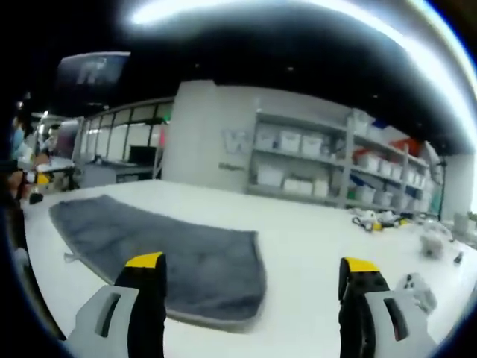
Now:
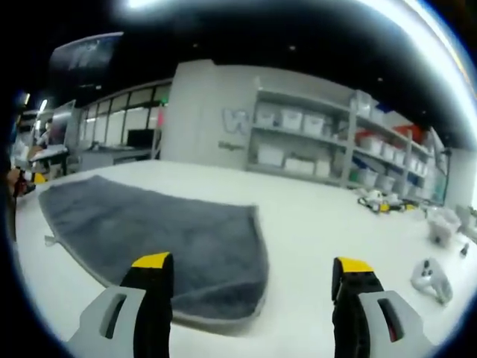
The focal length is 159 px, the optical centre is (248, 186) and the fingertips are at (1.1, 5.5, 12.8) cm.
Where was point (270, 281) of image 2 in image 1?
[270, 292]
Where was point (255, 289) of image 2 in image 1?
[256, 299]
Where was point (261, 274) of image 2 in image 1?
[261, 287]
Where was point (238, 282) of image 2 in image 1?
[243, 294]
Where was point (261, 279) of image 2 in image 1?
[261, 291]
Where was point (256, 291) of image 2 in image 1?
[257, 300]
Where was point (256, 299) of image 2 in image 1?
[257, 305]
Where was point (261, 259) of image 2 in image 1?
[261, 275]
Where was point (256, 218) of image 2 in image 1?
[256, 242]
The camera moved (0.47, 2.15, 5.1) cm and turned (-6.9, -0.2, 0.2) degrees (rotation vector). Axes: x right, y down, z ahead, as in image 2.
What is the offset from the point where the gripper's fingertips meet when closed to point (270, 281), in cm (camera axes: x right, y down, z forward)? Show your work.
In image 1: (270, 292)
Lens distortion: too large to triangulate
Estimated depth ≈ 18.0 cm
Right of the camera ≈ 2.9 cm
Down from the camera ≈ 12.4 cm
Offset = (right, down, depth) − fingertips = (2.9, 12.4, 18.0) − (1.1, 5.5, 12.8) = (1.8, 6.9, 5.2) cm
Between the fingers? no
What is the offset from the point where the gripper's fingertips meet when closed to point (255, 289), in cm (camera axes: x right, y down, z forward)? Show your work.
In image 1: (256, 299)
Lens distortion: too large to triangulate
Estimated depth ≈ 15.1 cm
Right of the camera ≈ 0.8 cm
Down from the camera ≈ 11.5 cm
Offset = (right, down, depth) − fingertips = (0.8, 11.5, 15.1) − (1.1, 5.5, 12.8) = (-0.3, 6.0, 2.3) cm
Between the fingers? no
